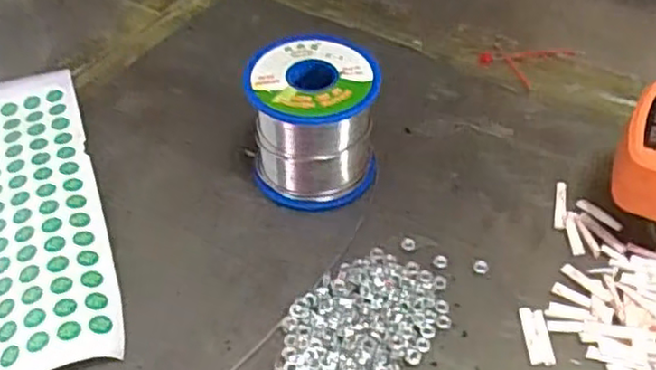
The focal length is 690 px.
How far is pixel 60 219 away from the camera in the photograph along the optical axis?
34.2 cm

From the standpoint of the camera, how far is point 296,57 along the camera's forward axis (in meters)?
0.349

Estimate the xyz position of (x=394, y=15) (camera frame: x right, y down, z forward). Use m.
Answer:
(0.046, -0.118, 0.486)

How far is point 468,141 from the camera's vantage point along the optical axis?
39.5 centimetres

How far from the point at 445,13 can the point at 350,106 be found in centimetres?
19.9

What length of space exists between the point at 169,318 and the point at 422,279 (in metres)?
0.118

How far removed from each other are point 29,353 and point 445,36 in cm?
31.9

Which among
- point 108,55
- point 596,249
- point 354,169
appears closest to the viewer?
point 596,249

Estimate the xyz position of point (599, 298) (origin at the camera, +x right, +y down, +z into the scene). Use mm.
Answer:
(123, 51, 312)

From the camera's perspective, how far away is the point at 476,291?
325 mm

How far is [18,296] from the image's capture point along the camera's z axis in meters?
0.313

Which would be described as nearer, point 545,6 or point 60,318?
point 60,318

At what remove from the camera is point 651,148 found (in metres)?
0.298

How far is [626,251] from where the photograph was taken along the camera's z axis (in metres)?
0.332

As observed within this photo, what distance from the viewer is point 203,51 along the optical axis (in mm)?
453

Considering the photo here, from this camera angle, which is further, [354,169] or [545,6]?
[545,6]

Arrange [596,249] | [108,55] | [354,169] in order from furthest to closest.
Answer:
[108,55]
[354,169]
[596,249]

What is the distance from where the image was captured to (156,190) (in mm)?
368

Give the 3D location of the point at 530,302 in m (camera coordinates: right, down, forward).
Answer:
(0.094, 0.055, 0.320)

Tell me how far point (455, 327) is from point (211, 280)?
0.116 meters

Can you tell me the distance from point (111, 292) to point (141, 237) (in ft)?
0.120

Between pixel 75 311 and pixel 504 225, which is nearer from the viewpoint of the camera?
pixel 75 311

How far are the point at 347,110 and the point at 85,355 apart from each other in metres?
0.158
